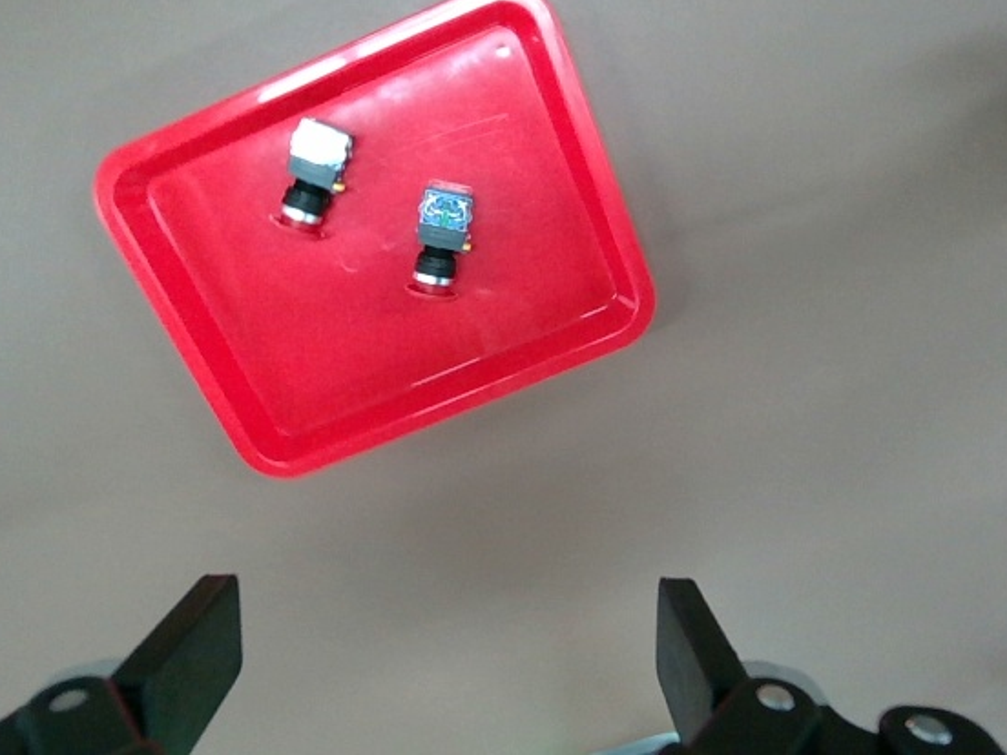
Operator: Planning a pinch grasp: is the red tray narrower than the 0.81 meters finger gap? (yes/no)
Robot: yes
Operator: depth of the red tray
No need to be exact.
Robot: 0.54 meters
